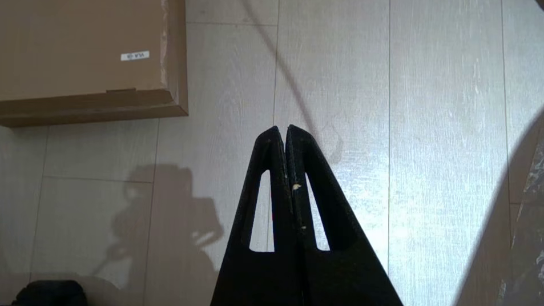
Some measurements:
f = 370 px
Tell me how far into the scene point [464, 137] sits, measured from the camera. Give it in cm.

64.5 centimetres.

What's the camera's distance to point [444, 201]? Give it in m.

0.635 metres.

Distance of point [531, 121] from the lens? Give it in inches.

25.6 inches.

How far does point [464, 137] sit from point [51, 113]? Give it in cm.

68.1 centimetres.

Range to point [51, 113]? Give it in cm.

55.5 centimetres.

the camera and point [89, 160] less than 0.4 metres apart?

Nope.

